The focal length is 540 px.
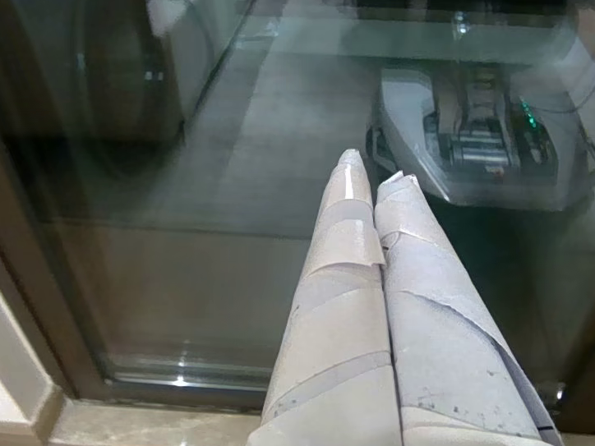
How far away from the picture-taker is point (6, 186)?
708mm

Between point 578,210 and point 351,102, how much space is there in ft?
1.135

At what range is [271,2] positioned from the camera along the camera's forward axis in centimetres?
57.1

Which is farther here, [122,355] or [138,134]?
[122,355]

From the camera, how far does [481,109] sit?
62.0 centimetres

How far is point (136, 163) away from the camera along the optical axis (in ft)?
2.355

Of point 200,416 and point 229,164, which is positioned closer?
point 229,164

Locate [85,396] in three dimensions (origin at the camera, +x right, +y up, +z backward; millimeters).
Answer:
(-404, -334, -1033)

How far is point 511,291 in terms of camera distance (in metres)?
0.805

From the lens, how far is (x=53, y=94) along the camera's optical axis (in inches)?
26.01

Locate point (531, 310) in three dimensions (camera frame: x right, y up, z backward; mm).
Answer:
(376, -141, -828)

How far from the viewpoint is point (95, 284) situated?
87.3 cm

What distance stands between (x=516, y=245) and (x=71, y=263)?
0.667 meters

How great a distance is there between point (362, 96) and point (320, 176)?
0.127m

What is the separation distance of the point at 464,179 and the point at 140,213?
45.0cm

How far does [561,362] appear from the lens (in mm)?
905

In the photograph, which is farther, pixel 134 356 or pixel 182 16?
pixel 134 356

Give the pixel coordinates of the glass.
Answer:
(194, 179)
